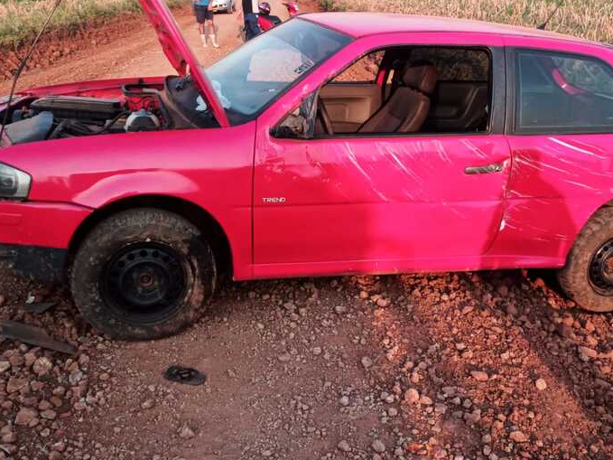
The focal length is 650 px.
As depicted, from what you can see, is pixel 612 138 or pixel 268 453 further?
pixel 612 138

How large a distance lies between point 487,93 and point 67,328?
2805 mm

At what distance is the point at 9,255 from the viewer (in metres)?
3.48

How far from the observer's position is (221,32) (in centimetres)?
1919

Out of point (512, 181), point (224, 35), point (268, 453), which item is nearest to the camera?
point (268, 453)

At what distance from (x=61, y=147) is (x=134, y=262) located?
70 centimetres

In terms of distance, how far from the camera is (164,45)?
400 centimetres

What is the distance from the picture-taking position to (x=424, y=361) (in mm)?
3689

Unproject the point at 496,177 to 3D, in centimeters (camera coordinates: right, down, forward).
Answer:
(111, -30, 372)

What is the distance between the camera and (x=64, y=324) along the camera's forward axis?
12.6 ft

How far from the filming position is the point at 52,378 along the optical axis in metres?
3.45

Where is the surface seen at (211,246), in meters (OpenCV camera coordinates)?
(-0.54, 0.09, 3.78)

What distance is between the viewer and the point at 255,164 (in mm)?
3466

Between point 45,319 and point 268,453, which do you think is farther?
point 45,319

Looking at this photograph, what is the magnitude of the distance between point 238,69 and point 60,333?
1961 millimetres

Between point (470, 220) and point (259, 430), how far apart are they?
1706 millimetres

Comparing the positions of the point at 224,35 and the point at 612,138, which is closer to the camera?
the point at 612,138

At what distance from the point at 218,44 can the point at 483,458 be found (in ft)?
47.2

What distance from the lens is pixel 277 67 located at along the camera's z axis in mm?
4015

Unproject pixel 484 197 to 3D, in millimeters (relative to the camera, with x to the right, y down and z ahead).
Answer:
(1041, -190, 3754)

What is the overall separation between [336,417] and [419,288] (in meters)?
1.42

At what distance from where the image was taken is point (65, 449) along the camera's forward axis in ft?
9.82

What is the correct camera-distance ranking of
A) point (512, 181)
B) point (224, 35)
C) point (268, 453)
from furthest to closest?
point (224, 35) > point (512, 181) > point (268, 453)
